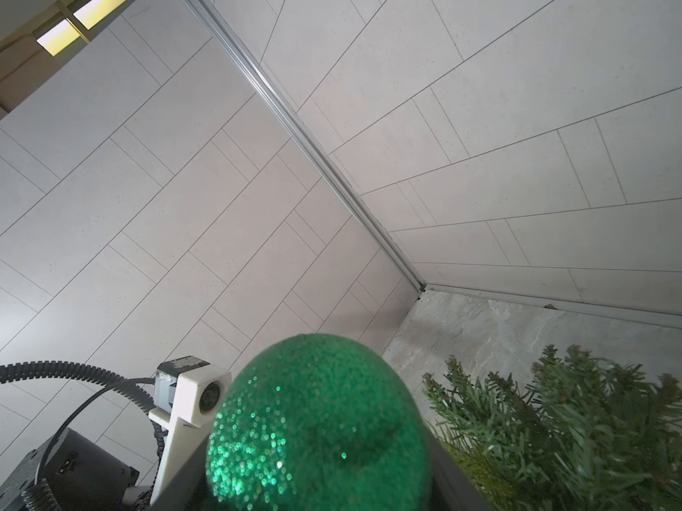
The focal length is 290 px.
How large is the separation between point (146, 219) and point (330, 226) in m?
0.441

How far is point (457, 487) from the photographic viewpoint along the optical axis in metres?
0.065

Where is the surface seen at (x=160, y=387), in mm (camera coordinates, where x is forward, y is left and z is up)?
(201, 136, -93)

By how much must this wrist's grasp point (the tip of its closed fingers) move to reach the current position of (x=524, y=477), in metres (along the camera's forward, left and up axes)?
(0.067, -0.106, -0.058)

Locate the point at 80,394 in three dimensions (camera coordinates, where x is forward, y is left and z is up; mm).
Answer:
(545, 550, -272)

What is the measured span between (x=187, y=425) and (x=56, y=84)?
27.77 inches

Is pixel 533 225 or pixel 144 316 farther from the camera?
pixel 144 316

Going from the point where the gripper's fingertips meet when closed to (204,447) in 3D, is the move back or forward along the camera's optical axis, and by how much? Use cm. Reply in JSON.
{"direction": "back", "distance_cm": 1.7}

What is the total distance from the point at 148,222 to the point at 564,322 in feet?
2.813

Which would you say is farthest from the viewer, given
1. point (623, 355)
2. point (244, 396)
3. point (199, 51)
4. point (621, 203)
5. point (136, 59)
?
point (199, 51)

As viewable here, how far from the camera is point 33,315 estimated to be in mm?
510

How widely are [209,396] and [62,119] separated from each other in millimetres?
661

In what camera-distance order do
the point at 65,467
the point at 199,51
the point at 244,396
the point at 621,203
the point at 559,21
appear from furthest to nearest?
the point at 199,51, the point at 621,203, the point at 559,21, the point at 65,467, the point at 244,396

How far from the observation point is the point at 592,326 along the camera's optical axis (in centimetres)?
52.8

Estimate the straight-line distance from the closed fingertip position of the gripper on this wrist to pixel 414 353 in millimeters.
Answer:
702

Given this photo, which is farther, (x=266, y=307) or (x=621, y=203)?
(x=266, y=307)

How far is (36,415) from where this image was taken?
513 millimetres

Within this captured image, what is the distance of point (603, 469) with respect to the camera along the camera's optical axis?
0.482ft

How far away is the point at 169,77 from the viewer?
61.2cm

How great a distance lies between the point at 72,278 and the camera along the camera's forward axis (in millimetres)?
539

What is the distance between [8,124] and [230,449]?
2.607 feet

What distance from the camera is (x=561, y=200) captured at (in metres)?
0.458

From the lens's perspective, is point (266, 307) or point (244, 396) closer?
point (244, 396)

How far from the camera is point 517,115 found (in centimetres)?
41.0

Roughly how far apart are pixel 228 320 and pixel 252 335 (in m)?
0.069

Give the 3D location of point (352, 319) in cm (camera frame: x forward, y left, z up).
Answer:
(82.6, -3.0, -17.5)

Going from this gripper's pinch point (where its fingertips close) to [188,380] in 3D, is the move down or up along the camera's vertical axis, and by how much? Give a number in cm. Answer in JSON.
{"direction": "down", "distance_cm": 3.0}
